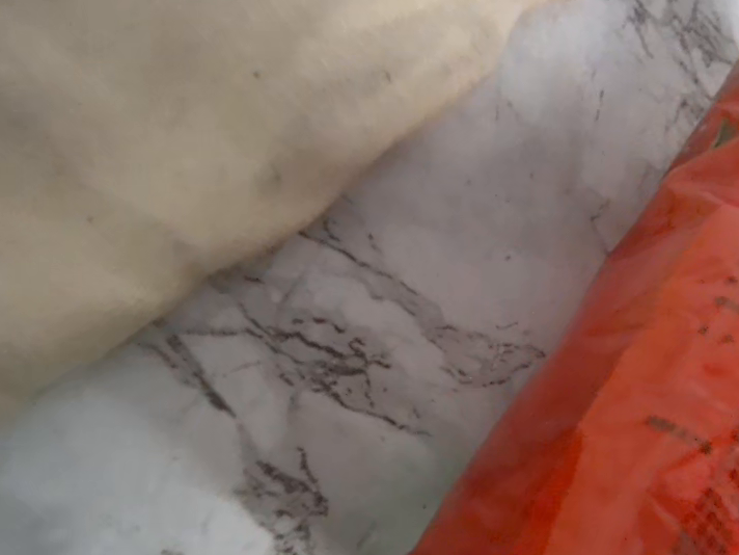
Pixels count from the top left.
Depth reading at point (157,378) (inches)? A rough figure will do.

I'd say 5 inches.

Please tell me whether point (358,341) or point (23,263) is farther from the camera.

Probably point (358,341).

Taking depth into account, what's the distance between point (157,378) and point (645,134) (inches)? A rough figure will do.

roughly 6 inches

